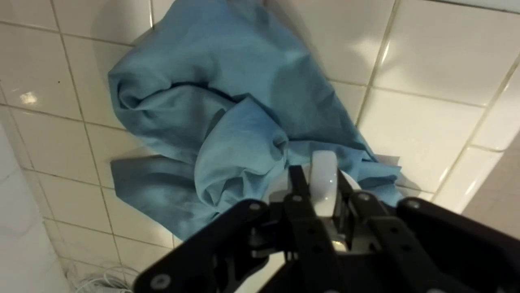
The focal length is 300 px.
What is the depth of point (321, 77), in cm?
28.1
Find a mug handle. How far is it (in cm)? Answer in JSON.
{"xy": [323, 182], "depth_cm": 14.3}
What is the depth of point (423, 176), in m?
0.328
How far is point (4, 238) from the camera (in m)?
0.464
